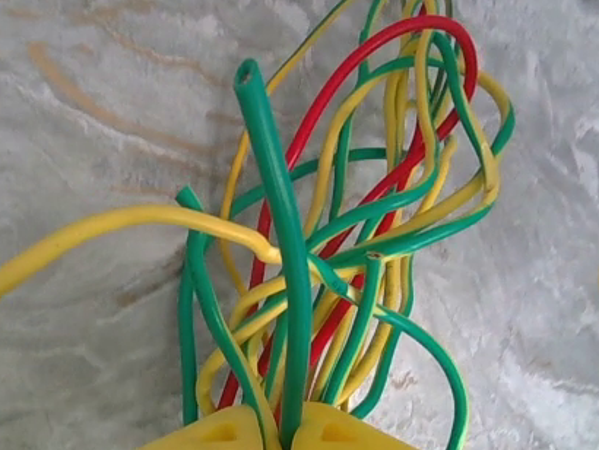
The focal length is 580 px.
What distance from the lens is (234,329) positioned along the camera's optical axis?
109 mm

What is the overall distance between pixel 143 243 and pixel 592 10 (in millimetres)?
276

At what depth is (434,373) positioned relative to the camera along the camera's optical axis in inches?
7.36

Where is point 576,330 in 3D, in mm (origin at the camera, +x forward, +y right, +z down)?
(268, 126, 48)

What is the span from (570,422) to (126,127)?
24.0 centimetres

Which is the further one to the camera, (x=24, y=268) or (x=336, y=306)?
(x=336, y=306)

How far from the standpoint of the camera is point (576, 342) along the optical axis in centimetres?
26.8

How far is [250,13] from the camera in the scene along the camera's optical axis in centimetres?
13.7

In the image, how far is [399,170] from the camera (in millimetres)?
127

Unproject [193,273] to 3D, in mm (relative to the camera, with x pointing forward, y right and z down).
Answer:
(108, -20, 9)

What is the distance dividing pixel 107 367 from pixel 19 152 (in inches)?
1.72

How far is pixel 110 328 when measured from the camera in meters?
0.11

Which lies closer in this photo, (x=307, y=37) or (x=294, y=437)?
(x=294, y=437)

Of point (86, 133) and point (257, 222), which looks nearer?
point (86, 133)

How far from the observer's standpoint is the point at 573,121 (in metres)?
0.27

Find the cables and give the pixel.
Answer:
(376,211)

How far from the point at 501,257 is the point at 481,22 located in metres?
0.09

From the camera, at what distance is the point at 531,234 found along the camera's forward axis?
239mm
